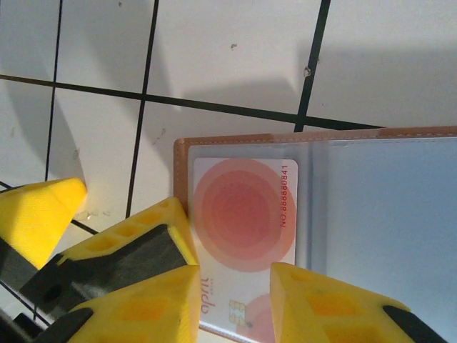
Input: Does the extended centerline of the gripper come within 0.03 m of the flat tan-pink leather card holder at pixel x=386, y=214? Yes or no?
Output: No
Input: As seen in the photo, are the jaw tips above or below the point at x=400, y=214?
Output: Below
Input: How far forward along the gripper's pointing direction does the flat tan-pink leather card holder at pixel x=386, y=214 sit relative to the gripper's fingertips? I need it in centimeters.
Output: ~2.0 cm
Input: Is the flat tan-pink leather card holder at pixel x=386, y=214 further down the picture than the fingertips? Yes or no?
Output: No
